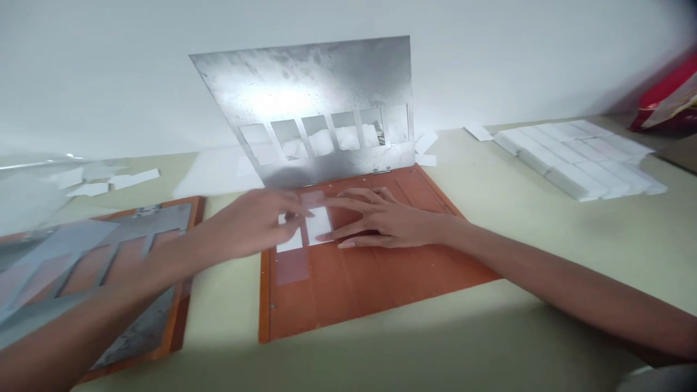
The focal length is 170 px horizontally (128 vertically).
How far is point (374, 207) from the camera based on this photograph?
0.238 m

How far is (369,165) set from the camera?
1.054ft

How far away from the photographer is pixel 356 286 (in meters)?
0.209

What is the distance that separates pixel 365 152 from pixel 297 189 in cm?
15.2

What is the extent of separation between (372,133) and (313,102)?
0.130 metres

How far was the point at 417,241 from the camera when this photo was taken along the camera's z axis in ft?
0.711

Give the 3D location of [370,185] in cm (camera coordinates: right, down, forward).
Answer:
(2.9, -2.1, 31.9)

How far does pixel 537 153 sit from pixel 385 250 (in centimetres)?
39.5

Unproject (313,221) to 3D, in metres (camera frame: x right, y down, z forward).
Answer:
(-0.065, 0.058, 0.270)

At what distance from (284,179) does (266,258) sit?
0.548 feet

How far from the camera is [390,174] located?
13.07 inches

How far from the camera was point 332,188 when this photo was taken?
1.040ft

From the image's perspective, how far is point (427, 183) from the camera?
0.314 metres

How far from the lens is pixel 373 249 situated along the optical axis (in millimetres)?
238

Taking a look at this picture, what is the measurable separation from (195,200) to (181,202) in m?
0.028

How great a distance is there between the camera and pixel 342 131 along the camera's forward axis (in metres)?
0.344

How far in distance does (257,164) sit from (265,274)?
0.216m

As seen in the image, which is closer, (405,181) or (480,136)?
(405,181)

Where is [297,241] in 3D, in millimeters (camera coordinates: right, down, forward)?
(-84, 92, 250)
